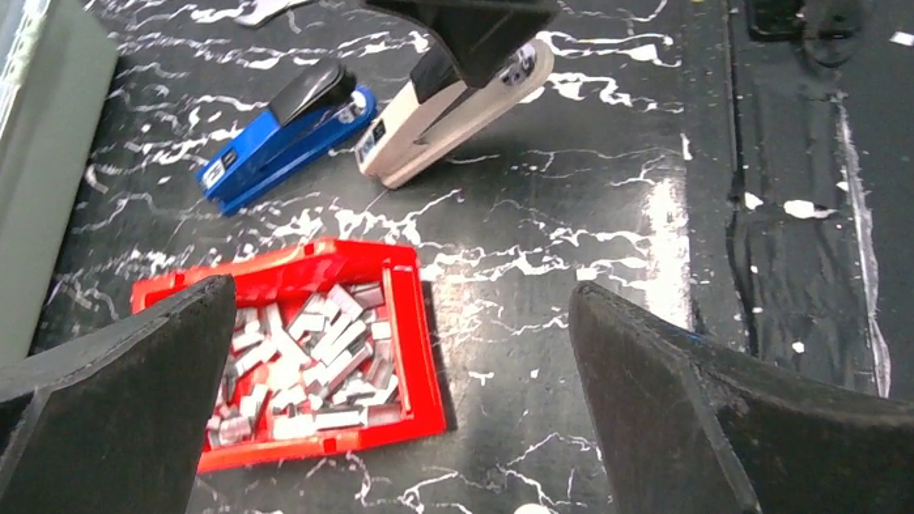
Looking at the image, does the red bin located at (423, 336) sit to the right of the end effector? Return a boolean.
true
Looking at the image, does the staples sit to the right of the end effector? Return a boolean.
false
If we only count the gripper's forward direction, how far is the red bin from the fingertips, in millimeters?
96
